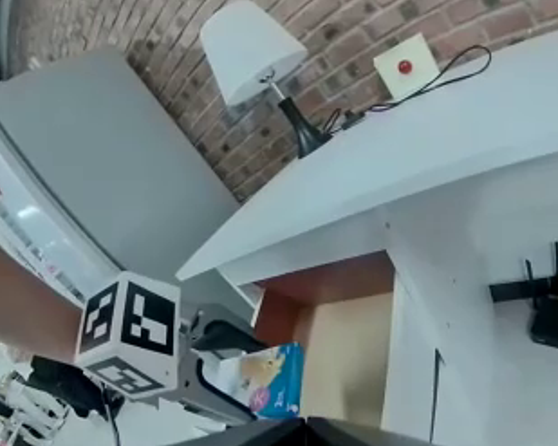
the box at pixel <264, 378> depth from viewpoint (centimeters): 27.9
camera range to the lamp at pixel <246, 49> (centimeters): 53.6
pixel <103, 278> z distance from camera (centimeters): 71.6
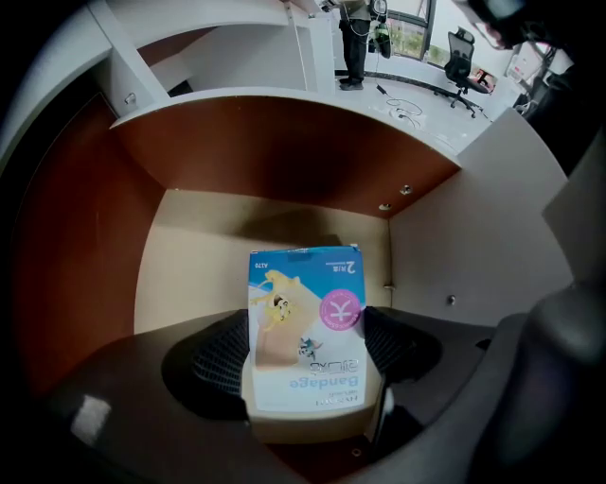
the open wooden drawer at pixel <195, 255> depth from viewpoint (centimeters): 12.7
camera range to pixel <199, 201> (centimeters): 13.5
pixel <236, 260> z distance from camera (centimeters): 13.2
